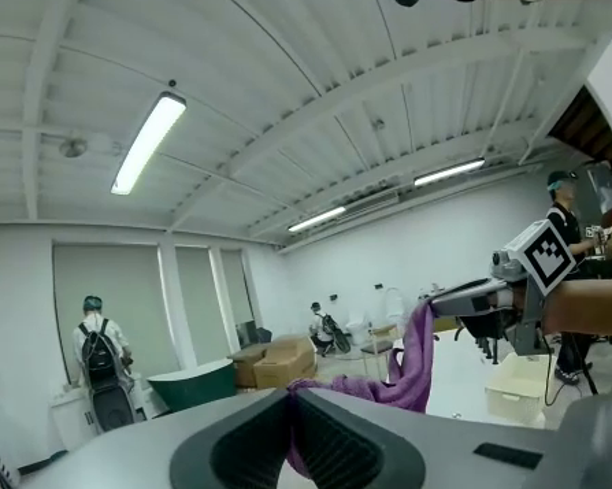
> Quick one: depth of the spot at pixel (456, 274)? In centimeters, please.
Roughly 391.4 cm from the viewpoint.
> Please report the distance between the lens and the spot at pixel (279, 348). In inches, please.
About 112.5 in from the camera.
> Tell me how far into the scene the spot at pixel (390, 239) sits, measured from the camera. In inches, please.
It's 184.4 in away.
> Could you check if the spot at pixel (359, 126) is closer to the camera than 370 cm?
yes
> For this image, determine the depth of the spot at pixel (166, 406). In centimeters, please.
I'd estimate 187.0 cm.
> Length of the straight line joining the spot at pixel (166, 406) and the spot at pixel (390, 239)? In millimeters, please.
My estimate is 5267 mm.
